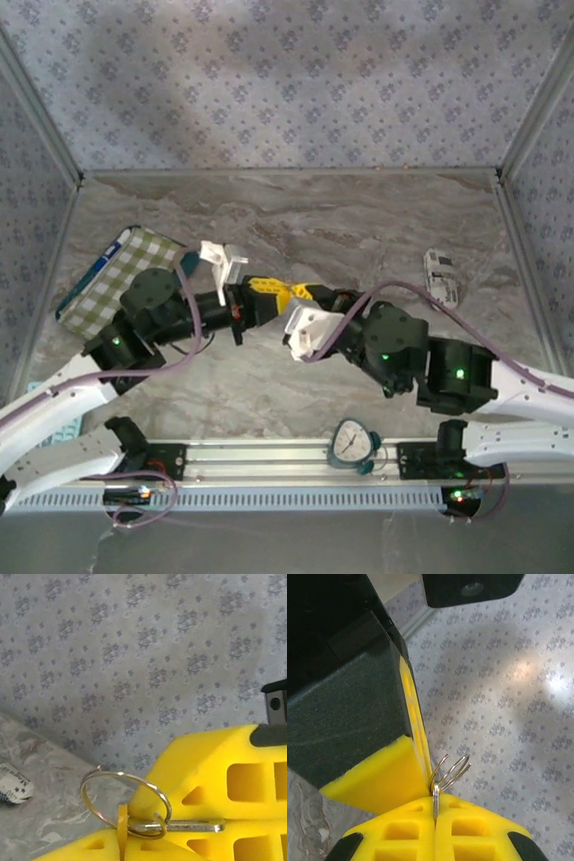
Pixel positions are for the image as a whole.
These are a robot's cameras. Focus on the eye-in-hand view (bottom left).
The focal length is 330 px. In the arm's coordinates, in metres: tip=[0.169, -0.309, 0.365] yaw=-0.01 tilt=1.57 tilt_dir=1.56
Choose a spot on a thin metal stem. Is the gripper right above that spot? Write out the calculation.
Thin metal stem: pixel (193, 826)
Where the gripper would land: (121, 848)
Error right in the picture ≈ 0.011 m
Error up in the picture ≈ -0.005 m (measured in the arm's xy plane; from this camera angle, the point appears above the landing spot)
Picture right, in the arm's axes = (cos(yaw), sin(yaw)) = (cos(-0.01), sin(-0.01)) = (1.000, -0.010)
Picture up, in the arm's axes = (-sin(yaw), cos(yaw)) = (0.010, 1.000)
Move = error right · picture right + error up · picture up = 0.011 · (1.000, -0.010) + (-0.005) · (0.010, 1.000) = (0.011, -0.005) m
Target = tip + move = (0.169, -0.309) + (0.011, -0.005) = (0.180, -0.314) m
Distance to move = √(0.011² + (-0.005)²) = 0.012 m
Lined up (within 0.02 m)? 0.012 < 0.02, so yes
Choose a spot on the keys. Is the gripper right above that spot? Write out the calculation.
Keys: pixel (121, 825)
Where the gripper would land: (121, 848)
Error right in the picture ≈ -0.005 m
Error up in the picture ≈ -0.004 m
Picture right, in the arm's axes = (cos(yaw), sin(yaw)) = (cos(-0.01), sin(-0.01)) = (1.000, -0.010)
Picture up, in the arm's axes = (-sin(yaw), cos(yaw)) = (0.010, 1.000)
Move = error right · picture right + error up · picture up = -0.005 · (1.000, -0.010) + (-0.004) · (0.010, 1.000) = (-0.005, -0.004) m
Target = tip + move = (0.169, -0.309) + (-0.005, -0.004) = (0.164, -0.313) m
Distance to move = √((-0.005)² + (-0.004)²) = 0.006 m
Lined up (within 0.02 m)? 0.006 < 0.02, so yes
